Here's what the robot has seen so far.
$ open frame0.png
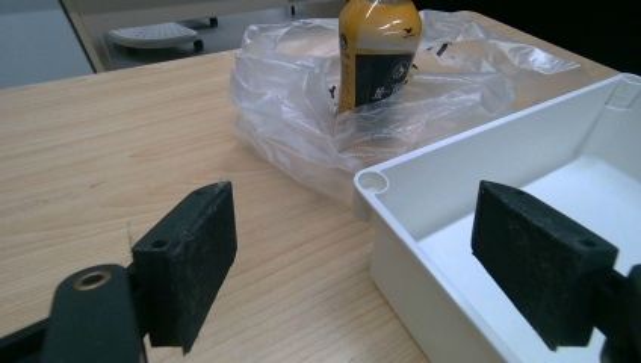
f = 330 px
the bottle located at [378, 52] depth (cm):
21.7
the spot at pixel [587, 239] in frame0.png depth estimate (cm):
6.7
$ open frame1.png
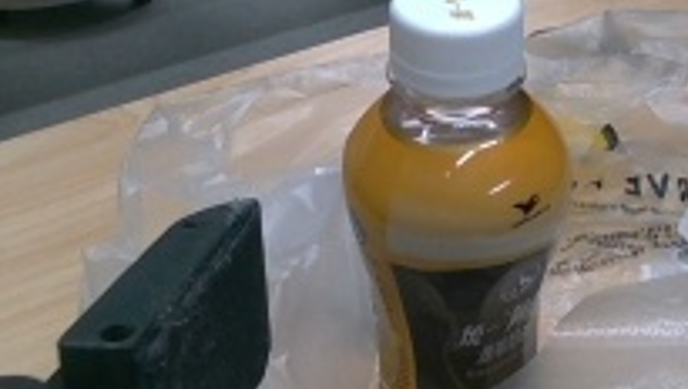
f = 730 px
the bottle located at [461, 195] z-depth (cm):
16.4
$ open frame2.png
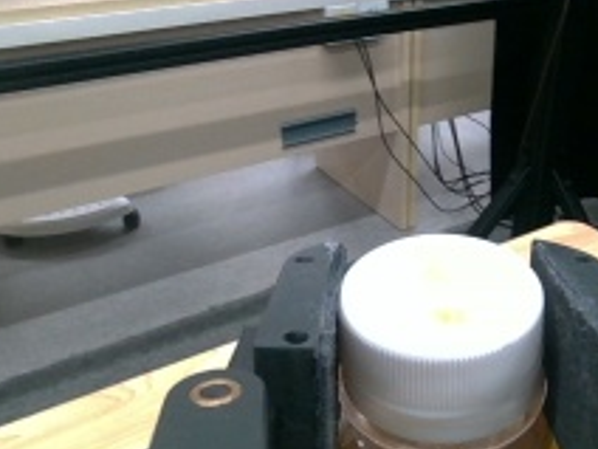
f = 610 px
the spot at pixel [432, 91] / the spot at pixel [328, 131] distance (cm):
33.5
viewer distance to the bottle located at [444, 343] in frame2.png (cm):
7.9
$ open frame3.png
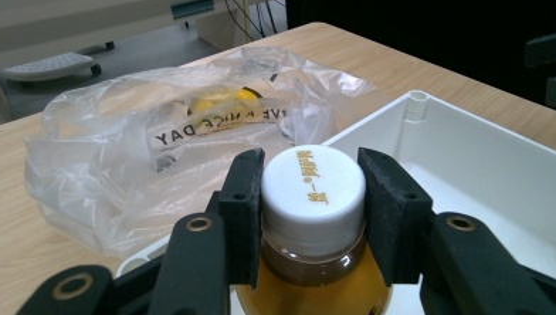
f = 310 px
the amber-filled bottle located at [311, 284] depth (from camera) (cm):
8.3
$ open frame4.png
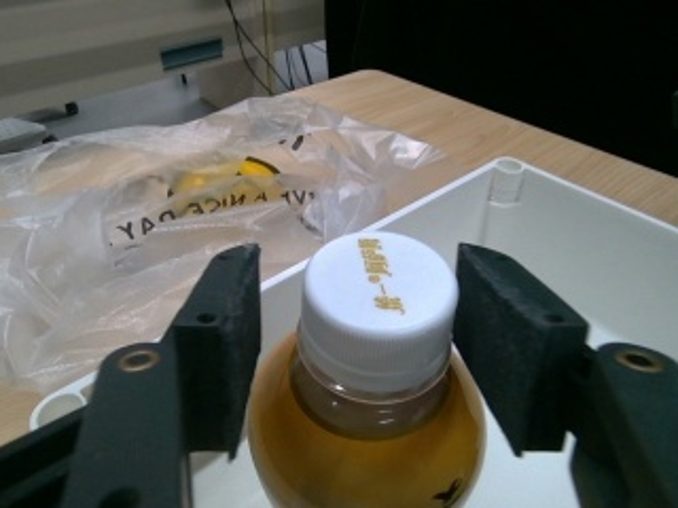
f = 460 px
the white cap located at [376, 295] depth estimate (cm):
8.1
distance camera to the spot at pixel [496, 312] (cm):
8.3
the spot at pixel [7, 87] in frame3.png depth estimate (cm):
163.4
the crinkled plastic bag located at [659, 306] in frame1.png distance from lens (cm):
16.7
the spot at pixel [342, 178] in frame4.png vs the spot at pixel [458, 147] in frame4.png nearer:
spot at pixel [342, 178] in frame4.png
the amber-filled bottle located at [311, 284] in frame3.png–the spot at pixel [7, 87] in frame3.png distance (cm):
217.3
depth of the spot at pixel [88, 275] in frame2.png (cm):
177.1
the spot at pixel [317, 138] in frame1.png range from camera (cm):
30.2
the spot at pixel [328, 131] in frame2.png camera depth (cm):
161.2
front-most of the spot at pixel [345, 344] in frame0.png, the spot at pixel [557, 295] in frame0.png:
spot at pixel [557, 295] in frame0.png
